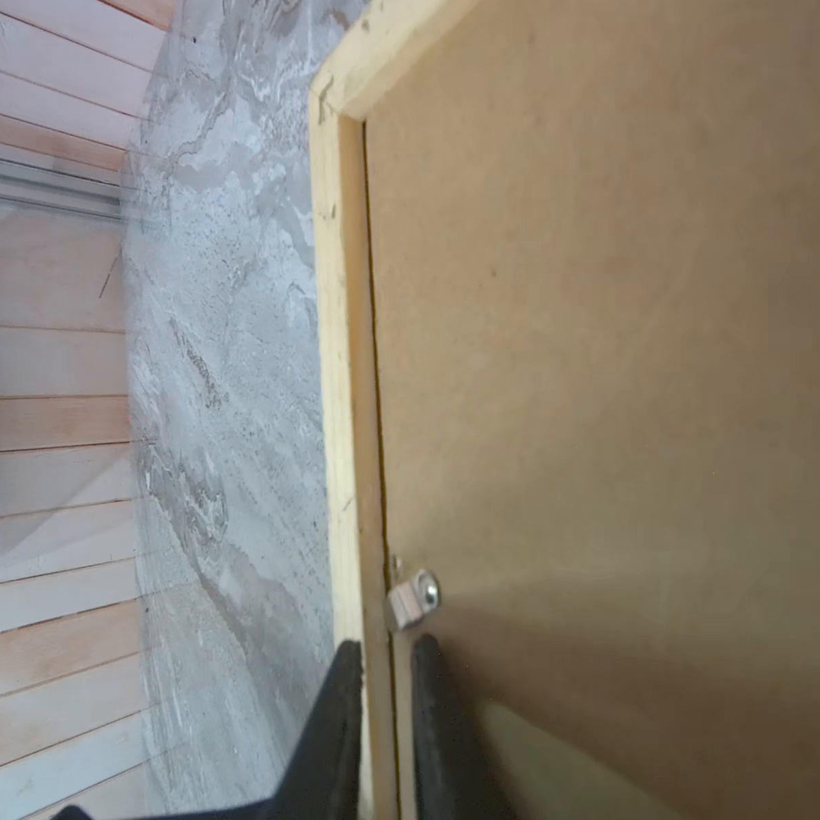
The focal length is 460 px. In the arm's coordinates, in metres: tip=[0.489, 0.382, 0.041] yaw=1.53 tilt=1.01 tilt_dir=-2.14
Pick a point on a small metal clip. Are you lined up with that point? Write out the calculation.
Small metal clip: at (411, 599)
Spot straight below the gripper: (423, 646)
Gap right in the image ≈ -0.002 m
Gap up in the image ≈ 0.009 m
Image right, in the arm's axes = (cos(yaw), sin(yaw)) = (cos(1.53), sin(1.53)) = (0.041, 0.999)
Image up, in the arm's axes = (-sin(yaw), cos(yaw)) = (-0.999, 0.041)
Move = gap right · image right + gap up · image up = -0.002 · (0.041, 0.999) + 0.009 · (-0.999, 0.041) = (-0.009, -0.002) m
Goal = tip + move = (0.489, 0.382) + (-0.009, -0.002) = (0.480, 0.380) m
Distance to move = √((-0.009)² + (-0.002)²) = 0.009 m
Lined up (within 0.02 m)? 0.009 < 0.02, so yes
